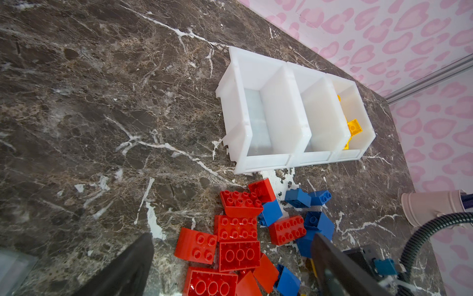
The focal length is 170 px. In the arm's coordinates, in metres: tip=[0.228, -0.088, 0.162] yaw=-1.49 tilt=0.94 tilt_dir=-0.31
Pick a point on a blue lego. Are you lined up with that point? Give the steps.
Blue lego: at (271, 213)
Spot straight below the gripper: (178, 227)
Error right in the picture ≈ 0.146 m
Error up in the picture ≈ 0.017 m
Picture right, in the arm's axes = (cos(yaw), sin(yaw)) = (cos(-1.49), sin(-1.49)) = (0.081, -0.997)
Picture up, in the arm's axes = (-sin(yaw), cos(yaw)) = (0.997, 0.081)
Move = error right × picture right + error up × picture up = 0.146 × (0.081, -0.997) + 0.017 × (0.997, 0.081) = (0.029, -0.144) m
New position = tip + move = (0.228, -0.088) + (0.029, -0.144) = (0.257, -0.232) m
Length of the move = √(0.029² + (-0.144)²) = 0.147 m
Lined up (within 0.02 m)? 0.147 ≥ 0.02, so no
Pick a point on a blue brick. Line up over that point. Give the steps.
Blue brick: at (319, 196)
Spot straight below the gripper: (178, 227)
Error right in the picture ≈ 0.240 m
Error up in the picture ≈ 0.044 m
Picture right, in the arm's axes = (cos(yaw), sin(yaw)) = (cos(-1.49), sin(-1.49)) = (0.081, -0.997)
Picture up, in the arm's axes = (-sin(yaw), cos(yaw)) = (0.997, 0.081)
Move = error right × picture right + error up × picture up = 0.240 × (0.081, -0.997) + 0.044 × (0.997, 0.081) = (0.063, -0.236) m
New position = tip + move = (0.228, -0.088) + (0.063, -0.236) = (0.291, -0.324) m
Length of the move = √(0.063² + (-0.236)²) = 0.244 m
Lined up before moving (within 0.02 m)? 0.244 ≥ 0.02, so no
